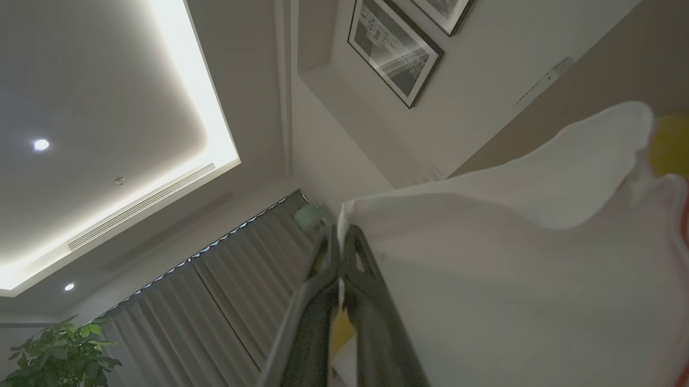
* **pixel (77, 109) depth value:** 173 centimeters
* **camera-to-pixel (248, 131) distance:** 273 centimeters
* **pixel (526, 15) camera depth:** 110 centimeters
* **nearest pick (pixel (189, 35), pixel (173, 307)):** pixel (189, 35)
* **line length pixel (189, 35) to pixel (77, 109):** 81 centimeters
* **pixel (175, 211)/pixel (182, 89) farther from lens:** pixel (175, 211)
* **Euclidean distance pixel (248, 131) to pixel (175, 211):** 116 centimeters
